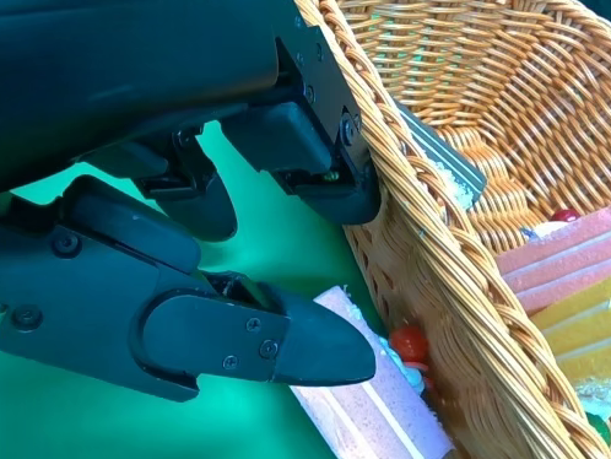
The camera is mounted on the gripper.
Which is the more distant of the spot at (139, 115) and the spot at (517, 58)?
The spot at (517, 58) is the farther one.

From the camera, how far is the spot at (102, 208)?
About 95 mm.

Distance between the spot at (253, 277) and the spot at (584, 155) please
Around 204 mm, point to point.

